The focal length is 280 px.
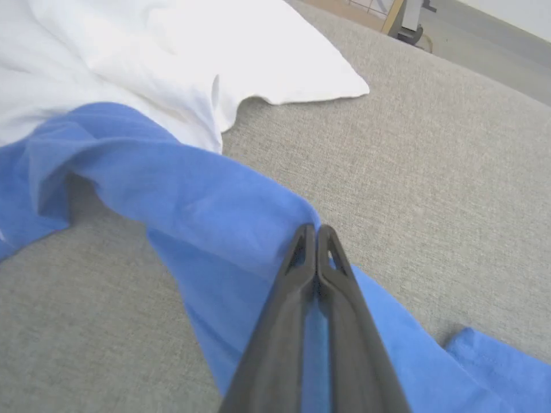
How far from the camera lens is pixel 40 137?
0.444 ft

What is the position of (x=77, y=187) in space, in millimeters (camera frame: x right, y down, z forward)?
(-107, -10, 163)

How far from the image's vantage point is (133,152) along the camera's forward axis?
12.5 centimetres

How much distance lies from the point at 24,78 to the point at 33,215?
8.4cm

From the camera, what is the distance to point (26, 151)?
14.2 cm

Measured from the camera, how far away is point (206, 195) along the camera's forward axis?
0.394 ft

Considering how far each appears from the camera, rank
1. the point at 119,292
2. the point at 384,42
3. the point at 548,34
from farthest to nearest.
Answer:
the point at 548,34 → the point at 384,42 → the point at 119,292

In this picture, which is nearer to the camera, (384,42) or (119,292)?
(119,292)

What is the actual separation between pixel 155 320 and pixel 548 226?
267 millimetres

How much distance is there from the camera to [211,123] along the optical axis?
168 millimetres

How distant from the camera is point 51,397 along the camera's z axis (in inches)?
5.27

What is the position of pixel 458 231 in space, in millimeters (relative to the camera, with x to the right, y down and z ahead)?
(120, 16, 174)

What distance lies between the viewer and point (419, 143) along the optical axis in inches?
7.72

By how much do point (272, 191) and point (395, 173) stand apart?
106mm

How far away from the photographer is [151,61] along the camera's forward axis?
0.175 m

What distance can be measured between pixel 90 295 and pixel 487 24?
42.15 inches

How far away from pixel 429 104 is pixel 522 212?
0.107m

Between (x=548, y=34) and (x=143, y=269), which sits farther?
(x=548, y=34)

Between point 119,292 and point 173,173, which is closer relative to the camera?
point 173,173

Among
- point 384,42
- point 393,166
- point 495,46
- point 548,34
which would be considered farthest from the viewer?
point 495,46

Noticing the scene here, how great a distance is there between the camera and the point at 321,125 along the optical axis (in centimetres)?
19.2

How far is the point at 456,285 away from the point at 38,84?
0.272 meters

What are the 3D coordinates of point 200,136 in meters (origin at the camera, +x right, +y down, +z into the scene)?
(-0.044, -0.041, 0.172)
